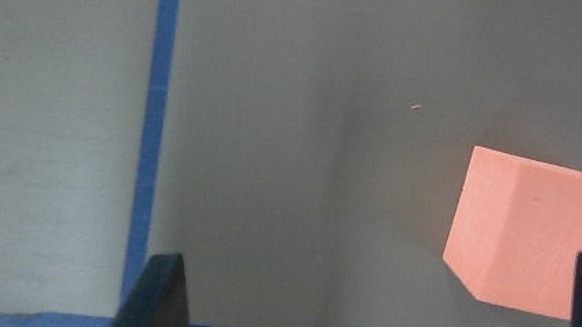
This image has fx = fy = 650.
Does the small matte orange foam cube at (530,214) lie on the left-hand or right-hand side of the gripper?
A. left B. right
B
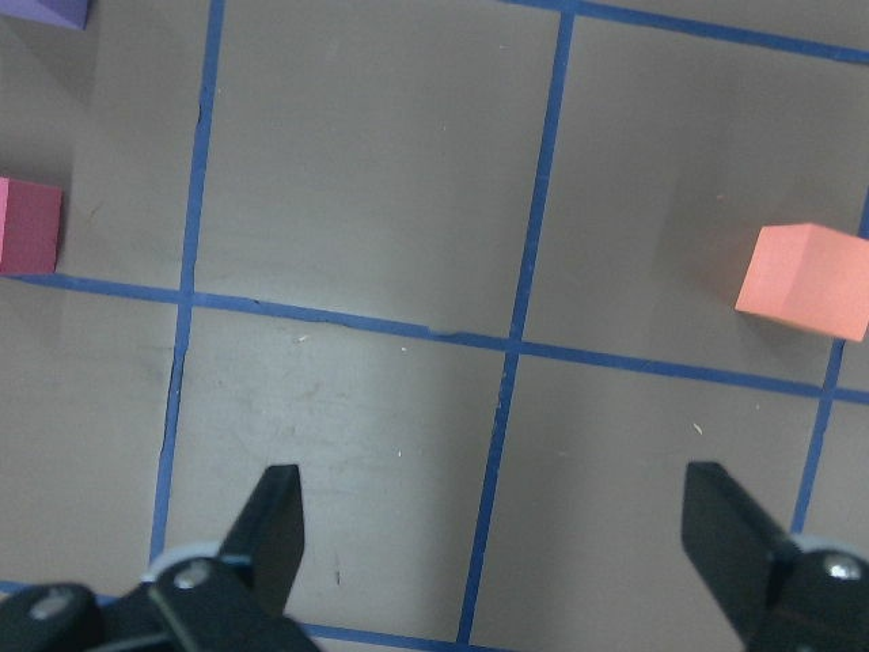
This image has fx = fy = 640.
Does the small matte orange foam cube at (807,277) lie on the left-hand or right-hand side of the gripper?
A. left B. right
B
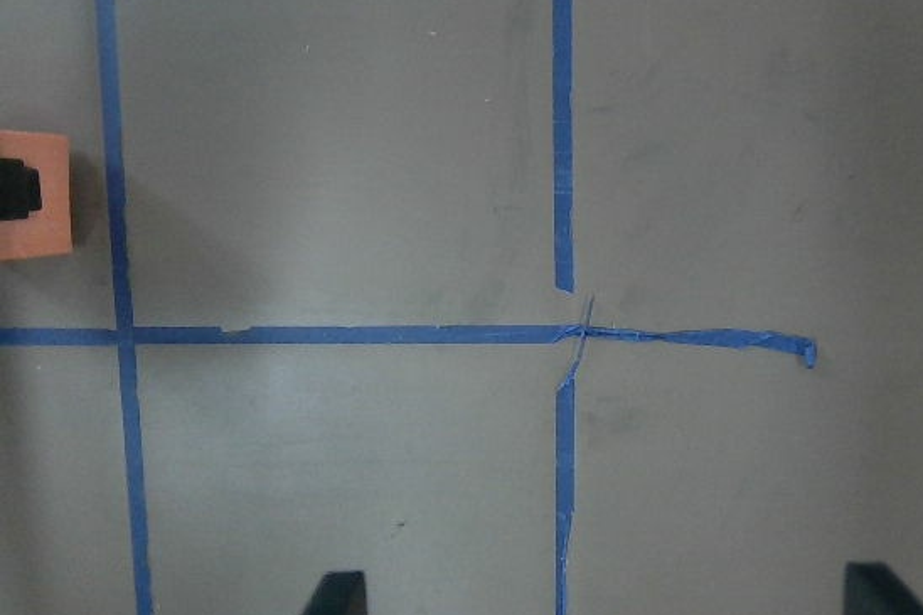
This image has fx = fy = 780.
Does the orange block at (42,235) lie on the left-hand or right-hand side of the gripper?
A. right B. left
B
